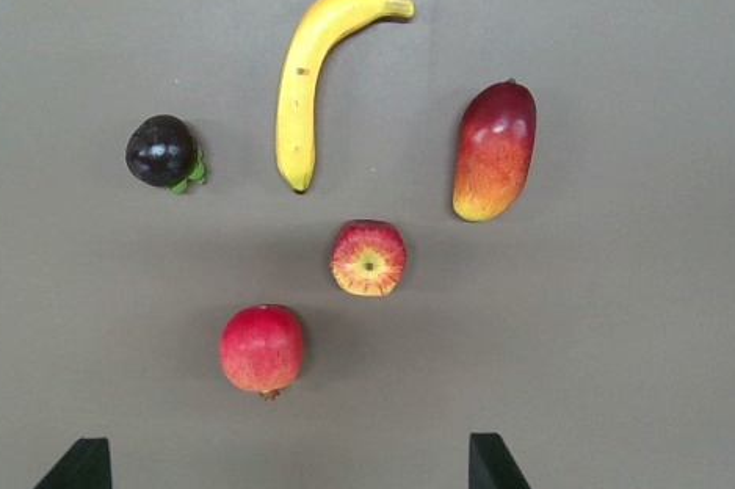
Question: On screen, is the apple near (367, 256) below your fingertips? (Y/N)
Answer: N.

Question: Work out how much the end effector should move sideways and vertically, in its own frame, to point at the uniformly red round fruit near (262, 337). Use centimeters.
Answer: You'd move 5.1cm left and 7.2cm down.

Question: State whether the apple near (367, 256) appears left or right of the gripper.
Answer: For the apple near (367, 256), it's right.

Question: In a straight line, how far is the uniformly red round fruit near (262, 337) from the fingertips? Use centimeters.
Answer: 37.0cm in a straight line.

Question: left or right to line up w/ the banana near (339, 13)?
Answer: It's right for the banana near (339, 13).

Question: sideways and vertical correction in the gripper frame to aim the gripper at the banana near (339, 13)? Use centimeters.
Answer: It's 1.5cm right and 20.2cm up in the gripper's frame.

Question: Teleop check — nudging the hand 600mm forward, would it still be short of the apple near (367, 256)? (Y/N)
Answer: N.

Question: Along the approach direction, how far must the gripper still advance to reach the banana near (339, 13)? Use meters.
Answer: 0.355m from the fingertips.

